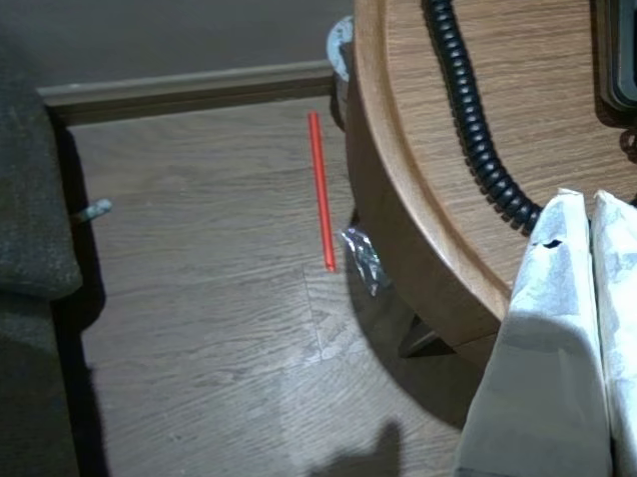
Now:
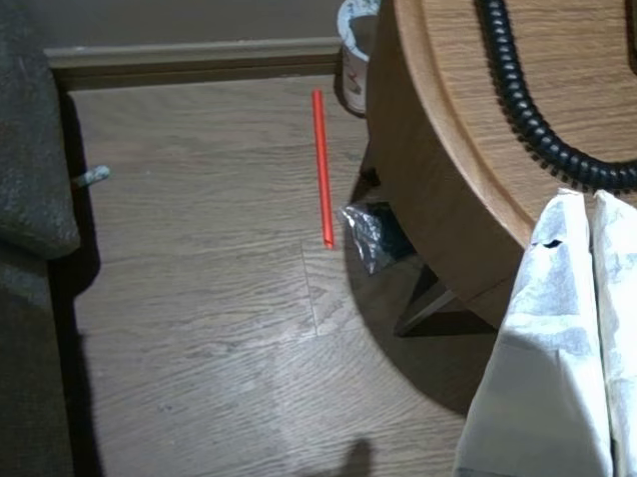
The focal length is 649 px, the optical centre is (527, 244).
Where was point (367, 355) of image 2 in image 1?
[372, 377]
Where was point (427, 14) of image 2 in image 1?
[391, 76]
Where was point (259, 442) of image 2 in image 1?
[268, 468]
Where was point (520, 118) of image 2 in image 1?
[487, 179]
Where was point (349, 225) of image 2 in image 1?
[349, 247]
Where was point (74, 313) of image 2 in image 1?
[82, 347]
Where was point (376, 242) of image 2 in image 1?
[376, 264]
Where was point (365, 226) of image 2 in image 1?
[365, 248]
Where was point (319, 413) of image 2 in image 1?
[326, 437]
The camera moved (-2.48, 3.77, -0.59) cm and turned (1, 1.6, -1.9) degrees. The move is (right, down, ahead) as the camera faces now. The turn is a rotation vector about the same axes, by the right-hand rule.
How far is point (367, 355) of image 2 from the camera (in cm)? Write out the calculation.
Same point in image 1: (372, 377)
Lens distortion: small
Corrected for the turn = (372, 377) rotated by (-1, -1.6, 1.9) degrees = (348, 384)
Parallax in y = 384 - 355 = 29 px
Pixels from centre = 384 - 244 = 140 px
Depth = (focal length * move down - pixels from centre * move ahead) / parallax = (649 * 3.77 - 140 * (-0.59)) / 29 = (2446.73 - (-82.6)) / 29 = 2529.33 / 29 = 87.2 cm
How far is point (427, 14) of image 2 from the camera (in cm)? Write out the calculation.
Same point in image 1: (391, 76)
Lens distortion: small
Corrected for the turn = (391, 76) rotated by (-1, -1.6, 1.9) degrees = (378, 82)
Parallax in y = 82 - 14 = 68 px
Pixels from centre = 82 - 244 = -162 px
Depth = (focal length * move down - pixels from centre * move ahead) / parallax = (649 * 3.77 - (-162) * (-0.59)) / 68 = (2446.73 - 95.58) / 68 = 2351.15 / 68 = 34.6 cm
